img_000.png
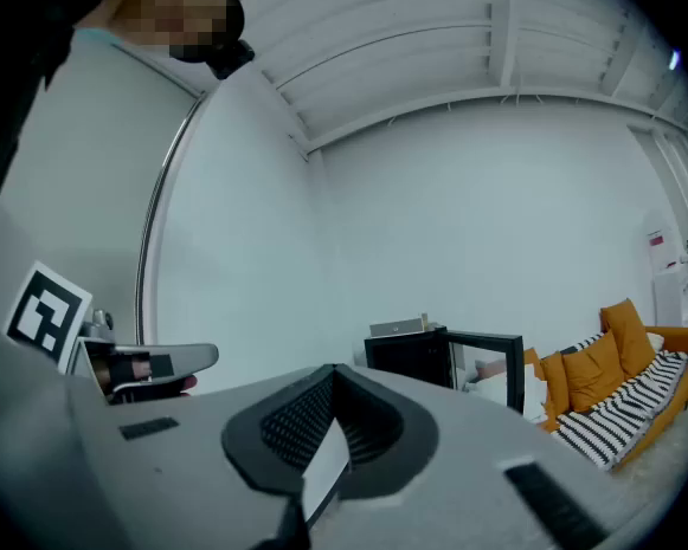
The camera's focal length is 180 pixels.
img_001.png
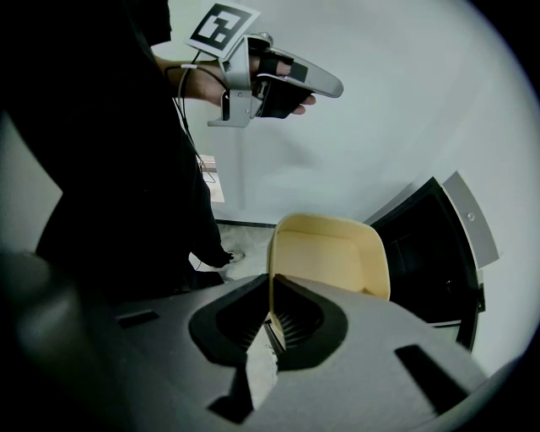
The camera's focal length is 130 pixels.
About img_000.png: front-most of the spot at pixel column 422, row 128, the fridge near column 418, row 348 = The fridge near column 418, row 348.
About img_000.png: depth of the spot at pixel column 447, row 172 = 113.0 centimeters.
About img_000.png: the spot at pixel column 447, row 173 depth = 112.8 centimeters.
